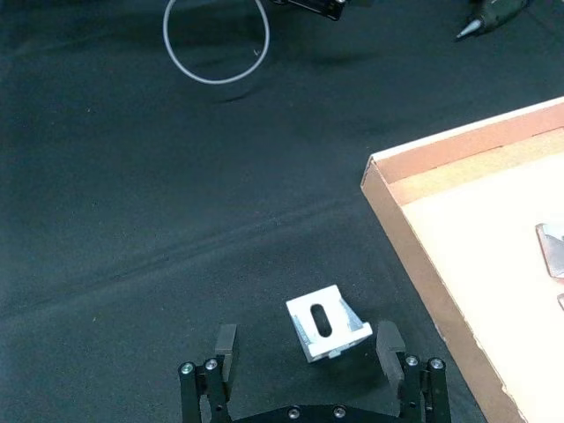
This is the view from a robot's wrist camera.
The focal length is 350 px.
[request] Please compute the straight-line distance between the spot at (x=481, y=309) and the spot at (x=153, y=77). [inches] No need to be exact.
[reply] About 13 inches, straight-line.
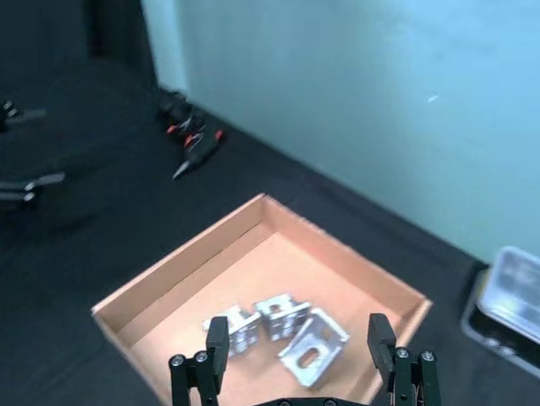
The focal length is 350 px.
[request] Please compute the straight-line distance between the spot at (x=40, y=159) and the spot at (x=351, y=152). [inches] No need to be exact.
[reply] About 23 inches, straight-line.
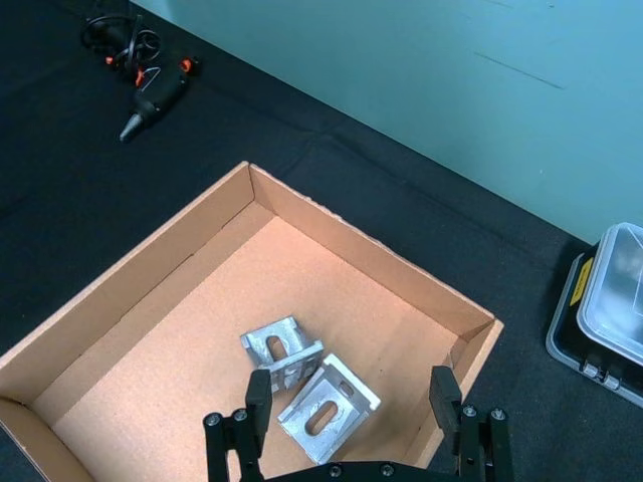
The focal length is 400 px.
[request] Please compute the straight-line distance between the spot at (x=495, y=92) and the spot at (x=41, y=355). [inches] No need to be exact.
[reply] About 23 inches, straight-line.
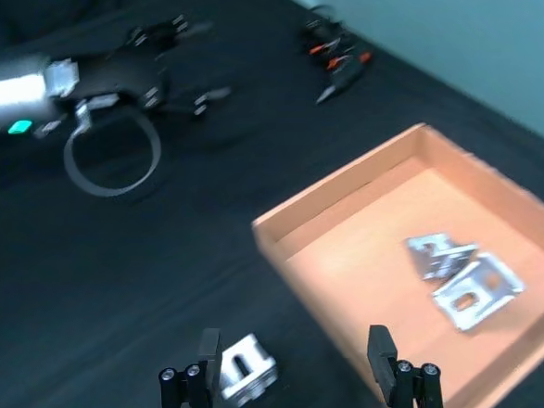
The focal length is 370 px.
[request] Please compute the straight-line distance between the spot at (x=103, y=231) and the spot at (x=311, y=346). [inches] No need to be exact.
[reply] About 9 inches, straight-line.
